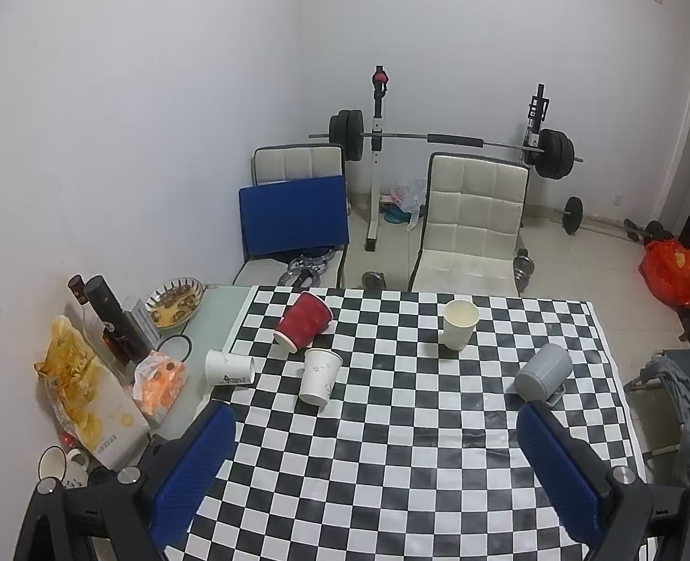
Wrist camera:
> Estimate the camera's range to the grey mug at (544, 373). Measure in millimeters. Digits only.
532
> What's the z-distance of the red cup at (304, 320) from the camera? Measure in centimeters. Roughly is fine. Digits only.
69
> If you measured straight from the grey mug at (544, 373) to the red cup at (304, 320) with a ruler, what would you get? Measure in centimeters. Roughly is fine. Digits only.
48
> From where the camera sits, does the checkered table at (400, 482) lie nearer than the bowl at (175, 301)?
yes
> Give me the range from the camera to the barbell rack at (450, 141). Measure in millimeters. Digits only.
1903
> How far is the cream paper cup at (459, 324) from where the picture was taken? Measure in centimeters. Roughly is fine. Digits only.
63
